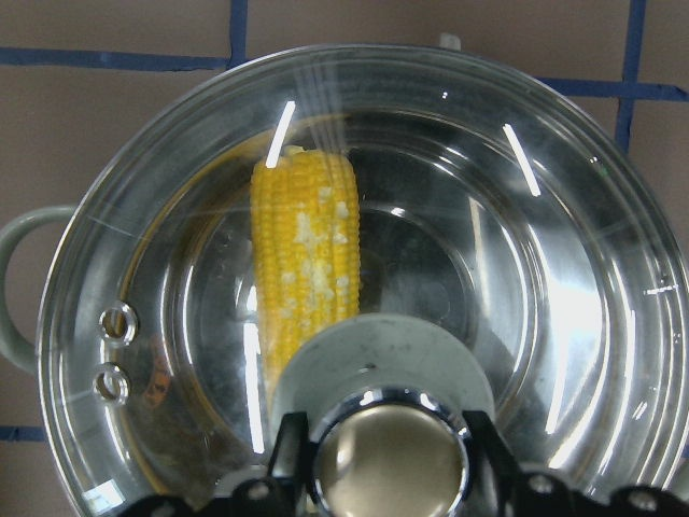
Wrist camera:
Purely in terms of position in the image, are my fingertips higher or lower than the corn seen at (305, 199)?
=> Lower
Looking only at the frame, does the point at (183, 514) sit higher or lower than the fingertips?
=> Lower
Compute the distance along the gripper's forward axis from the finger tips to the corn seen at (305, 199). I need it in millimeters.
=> Approx. 65 mm
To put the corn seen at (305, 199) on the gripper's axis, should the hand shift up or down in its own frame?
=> Up
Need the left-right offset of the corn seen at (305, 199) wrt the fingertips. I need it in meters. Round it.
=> 0.03 m left
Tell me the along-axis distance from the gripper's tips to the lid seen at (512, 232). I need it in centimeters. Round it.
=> Approx. 10 cm
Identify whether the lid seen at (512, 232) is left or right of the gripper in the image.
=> Right
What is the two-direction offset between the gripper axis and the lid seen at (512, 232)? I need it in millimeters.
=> 73 mm right, 60 mm up
